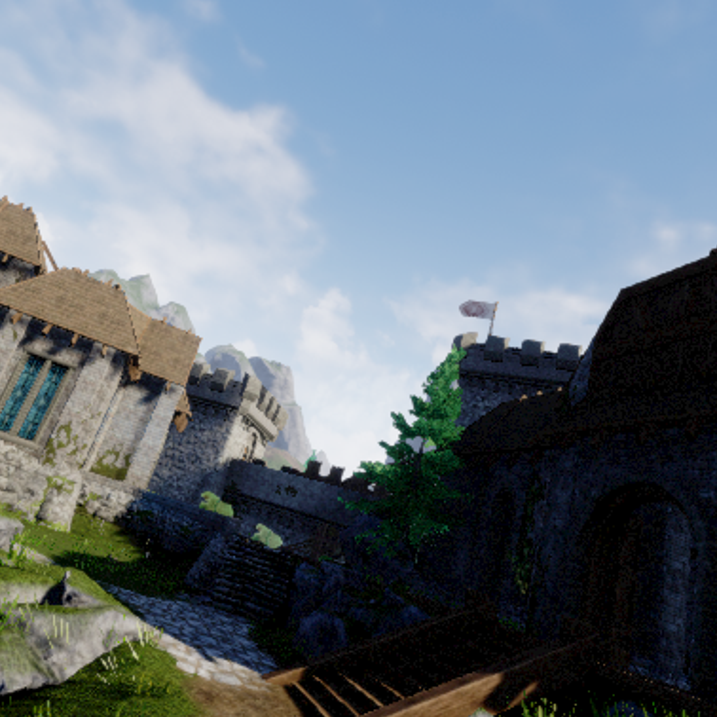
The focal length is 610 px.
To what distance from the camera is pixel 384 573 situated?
2337 cm

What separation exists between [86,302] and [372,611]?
20.7m

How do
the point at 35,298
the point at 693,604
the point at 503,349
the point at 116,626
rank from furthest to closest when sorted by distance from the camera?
the point at 503,349 > the point at 35,298 > the point at 693,604 > the point at 116,626

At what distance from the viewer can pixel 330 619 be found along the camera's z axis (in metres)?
14.0

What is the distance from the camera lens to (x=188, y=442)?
51.1 metres

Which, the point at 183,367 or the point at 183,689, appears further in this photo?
the point at 183,367

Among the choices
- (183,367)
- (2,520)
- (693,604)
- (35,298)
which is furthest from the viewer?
(183,367)

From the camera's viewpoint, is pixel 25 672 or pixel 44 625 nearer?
pixel 25 672

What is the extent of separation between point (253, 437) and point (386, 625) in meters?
44.6

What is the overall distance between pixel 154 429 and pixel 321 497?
21066mm

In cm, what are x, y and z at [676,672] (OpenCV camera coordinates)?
(760, 749, 1596)

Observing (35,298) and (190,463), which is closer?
(35,298)

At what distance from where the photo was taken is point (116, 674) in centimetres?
995

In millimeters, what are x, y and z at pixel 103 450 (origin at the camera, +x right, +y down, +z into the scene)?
(-12400, 4335, 29005)

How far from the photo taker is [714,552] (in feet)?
39.0

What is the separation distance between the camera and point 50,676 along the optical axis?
9.50 meters

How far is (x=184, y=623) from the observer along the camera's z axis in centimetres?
1433

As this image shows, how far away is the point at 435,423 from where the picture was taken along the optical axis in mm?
23840

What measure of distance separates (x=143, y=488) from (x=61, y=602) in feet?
63.1

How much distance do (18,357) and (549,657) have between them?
2398 cm

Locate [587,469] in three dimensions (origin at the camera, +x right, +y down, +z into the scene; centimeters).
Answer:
(559, 266, 1575)

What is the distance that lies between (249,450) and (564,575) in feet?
145

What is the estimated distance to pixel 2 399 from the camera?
82.3ft
